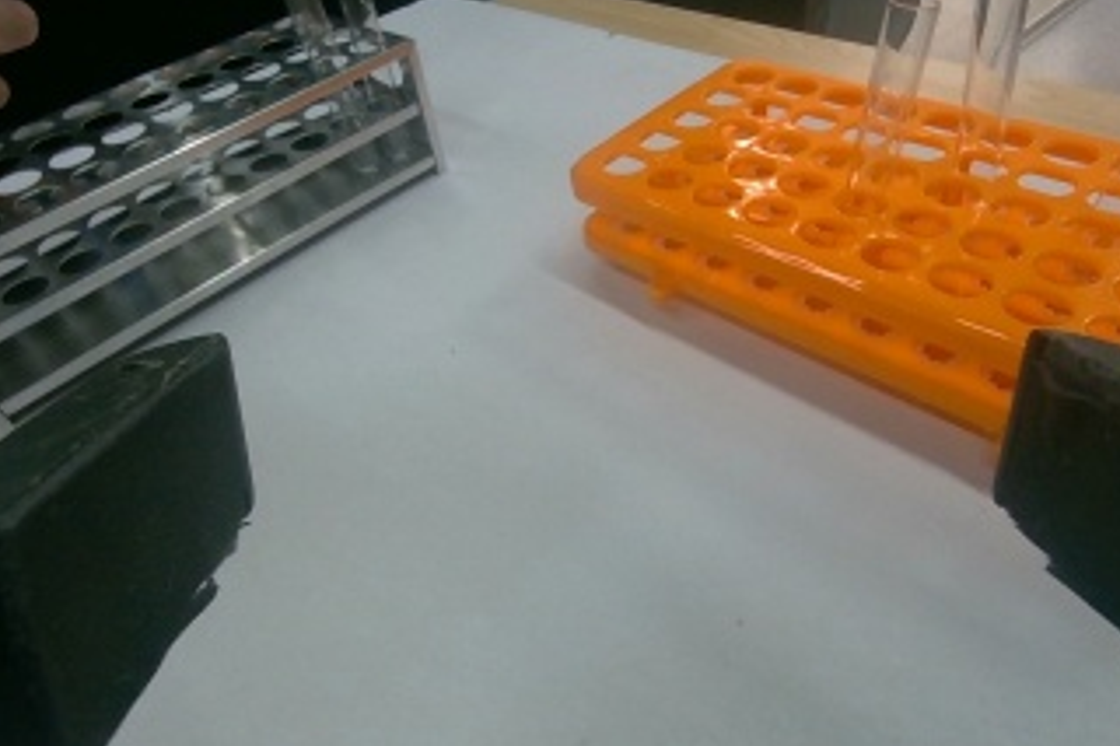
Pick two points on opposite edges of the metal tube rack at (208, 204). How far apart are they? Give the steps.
Real size ≈ 11.1 cm
Edges: (98, 99), (211, 297)
Size in the image = √((211 − 98)² + (297 − 99)²) = 228 px
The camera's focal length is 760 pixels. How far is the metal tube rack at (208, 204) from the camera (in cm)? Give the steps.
Depth = focal length × real size ÷ size in the image = 760 × 11.1 ÷ 228 = 37.0 cm
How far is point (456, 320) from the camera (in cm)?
32.5
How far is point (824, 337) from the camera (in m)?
0.26
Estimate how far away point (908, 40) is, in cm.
23.3
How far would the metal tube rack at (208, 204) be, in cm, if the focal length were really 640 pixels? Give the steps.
Depth = focal length × real size ÷ size in the image = 640 × 11.1 ÷ 228 = 31.2 cm
